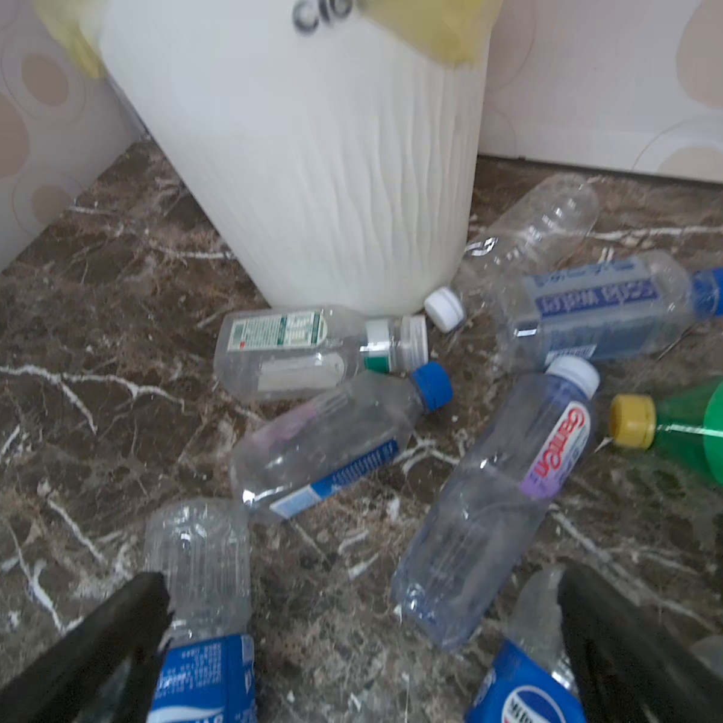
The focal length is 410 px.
Suppose the arm on whichever side of the frame is closer handles the white cap seen at (571, 367). Is that the left-side arm? no
If the white cap seen at (571, 367) were pushed a little toward the left edge of the frame, would it get farther from the centre? no
